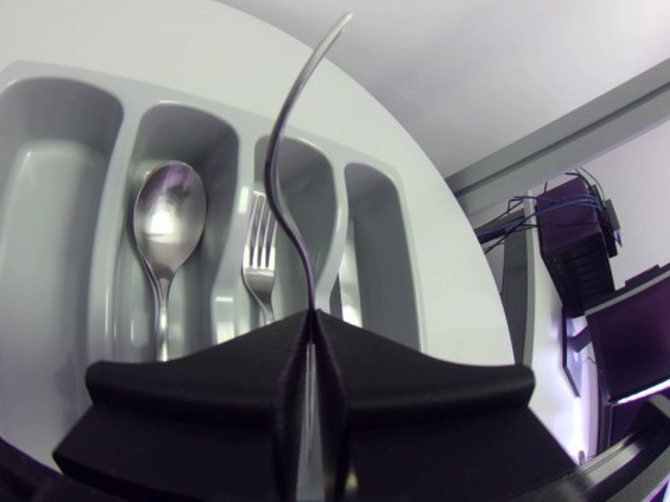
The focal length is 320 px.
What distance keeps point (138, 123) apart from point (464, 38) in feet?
1.683

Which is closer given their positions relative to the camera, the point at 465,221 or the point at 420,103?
the point at 465,221

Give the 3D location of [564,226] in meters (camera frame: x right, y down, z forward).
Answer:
(0.636, -0.058, 0.708)

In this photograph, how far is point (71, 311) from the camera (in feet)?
0.397

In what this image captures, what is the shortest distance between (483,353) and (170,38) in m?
0.502

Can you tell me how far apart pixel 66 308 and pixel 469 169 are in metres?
0.509

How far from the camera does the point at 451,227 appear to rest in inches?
16.05

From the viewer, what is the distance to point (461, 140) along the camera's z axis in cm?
72.8

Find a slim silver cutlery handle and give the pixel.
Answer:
[288, 225]

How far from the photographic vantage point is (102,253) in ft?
0.327

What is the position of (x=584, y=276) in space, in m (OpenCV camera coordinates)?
(0.740, 0.087, 0.725)

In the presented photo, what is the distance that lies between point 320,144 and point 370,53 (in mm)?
343

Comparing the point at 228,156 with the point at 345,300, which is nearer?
the point at 228,156

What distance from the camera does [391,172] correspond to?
0.241 metres

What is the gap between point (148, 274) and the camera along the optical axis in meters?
0.153

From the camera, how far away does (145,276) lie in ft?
0.507

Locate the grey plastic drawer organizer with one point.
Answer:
(32,243)

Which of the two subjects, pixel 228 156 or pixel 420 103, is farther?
pixel 420 103

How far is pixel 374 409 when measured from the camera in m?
0.040
